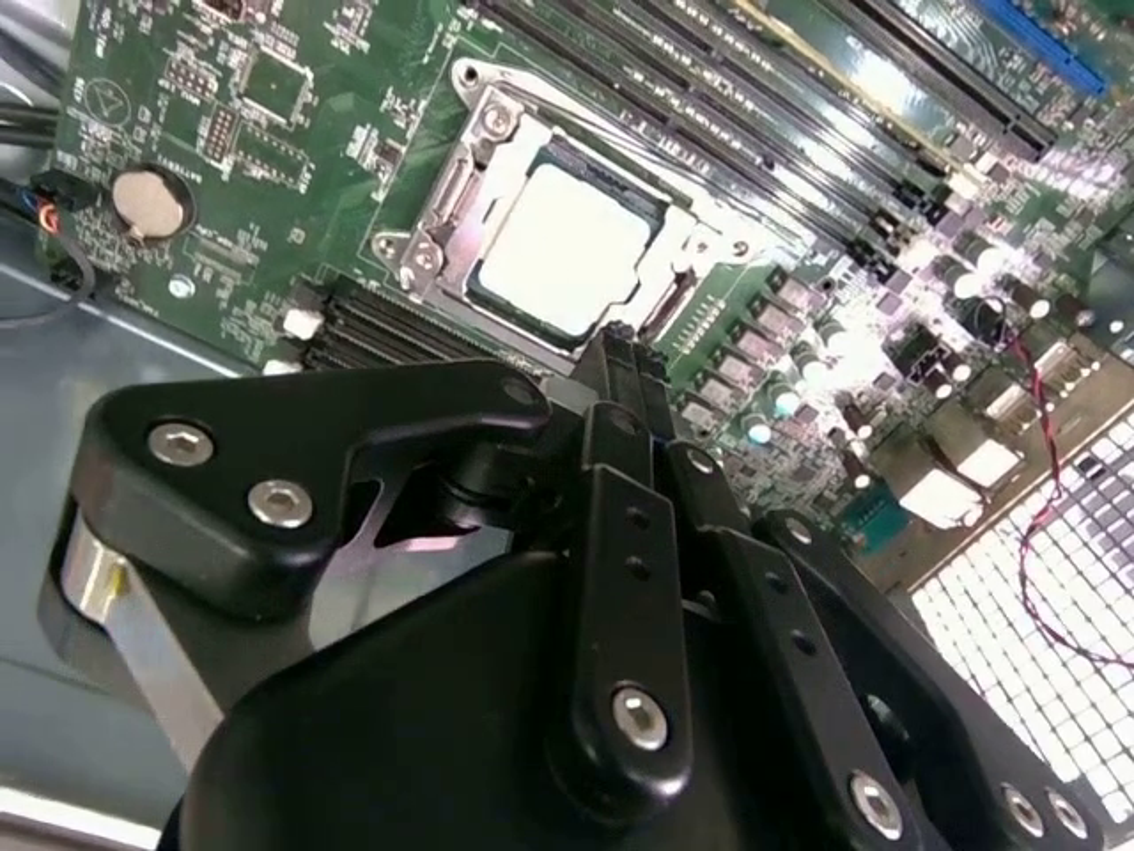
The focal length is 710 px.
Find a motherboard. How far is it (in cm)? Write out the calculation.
Pixel: (824, 199)
Edge pixels: (108, 274), (1092, 274)
Size in pixels = 1092 - 108 = 984 px
Actual size ~ 31.4 cm
Depth = focal length * actual size / size in pixels = 710 * 31.4 / 984 = 22.7 cm
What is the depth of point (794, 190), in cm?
20.6
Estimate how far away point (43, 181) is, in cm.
19.6
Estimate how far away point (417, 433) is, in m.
0.09
